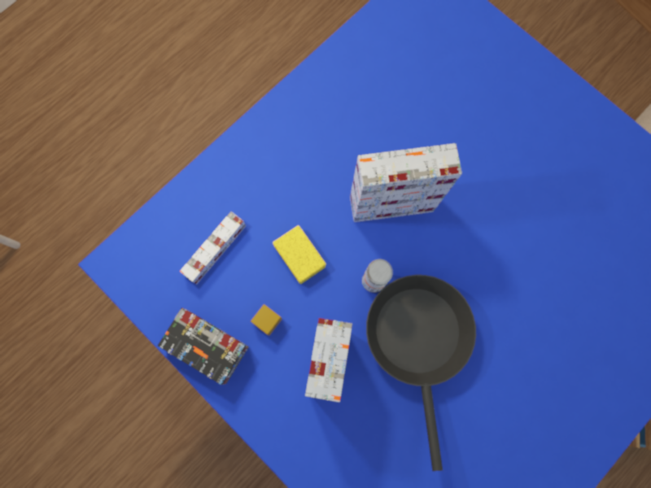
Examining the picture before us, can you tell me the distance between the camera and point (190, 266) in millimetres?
1190

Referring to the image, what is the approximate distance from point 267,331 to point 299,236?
224 millimetres

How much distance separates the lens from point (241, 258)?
1.242 meters

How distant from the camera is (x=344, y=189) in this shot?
1282 mm

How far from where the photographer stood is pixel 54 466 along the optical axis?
1922mm

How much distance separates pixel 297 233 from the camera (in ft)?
3.992

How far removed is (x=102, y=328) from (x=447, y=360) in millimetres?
1392

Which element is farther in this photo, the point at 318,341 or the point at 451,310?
the point at 451,310

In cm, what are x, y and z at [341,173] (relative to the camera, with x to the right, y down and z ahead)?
(3.8, -16.9, 129.1)

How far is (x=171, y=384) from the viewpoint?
199.1 centimetres

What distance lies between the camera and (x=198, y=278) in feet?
3.957

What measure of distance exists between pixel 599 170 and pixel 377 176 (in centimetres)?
63.6

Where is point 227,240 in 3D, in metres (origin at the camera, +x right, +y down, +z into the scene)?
(-0.220, -0.008, 1.206)

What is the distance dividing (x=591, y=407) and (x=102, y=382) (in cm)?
162.9

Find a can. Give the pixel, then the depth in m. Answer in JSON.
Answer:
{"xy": [377, 276], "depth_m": 1.102}

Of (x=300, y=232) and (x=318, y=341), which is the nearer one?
(x=318, y=341)

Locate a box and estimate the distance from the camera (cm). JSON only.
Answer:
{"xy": [213, 248], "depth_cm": 119.9}

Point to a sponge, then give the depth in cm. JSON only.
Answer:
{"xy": [299, 254], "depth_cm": 120.6}

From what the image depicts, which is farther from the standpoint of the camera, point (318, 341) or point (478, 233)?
point (478, 233)

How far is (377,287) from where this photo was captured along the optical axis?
3.754 feet
